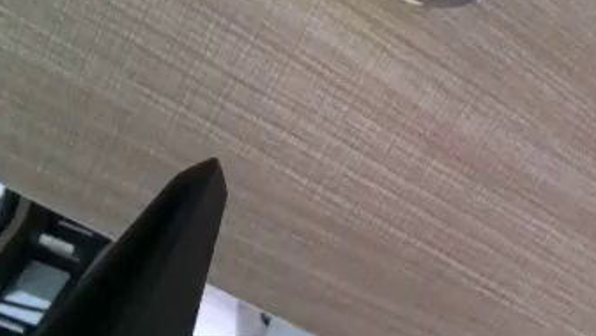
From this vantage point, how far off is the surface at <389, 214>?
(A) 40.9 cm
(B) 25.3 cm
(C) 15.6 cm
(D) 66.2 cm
B
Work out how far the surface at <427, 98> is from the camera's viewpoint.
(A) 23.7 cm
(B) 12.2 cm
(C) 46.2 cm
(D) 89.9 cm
A
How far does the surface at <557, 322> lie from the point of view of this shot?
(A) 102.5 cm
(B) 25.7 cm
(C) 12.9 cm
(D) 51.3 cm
B
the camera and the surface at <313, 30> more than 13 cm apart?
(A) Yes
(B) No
A
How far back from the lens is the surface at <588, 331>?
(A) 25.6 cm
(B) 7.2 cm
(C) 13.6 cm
A
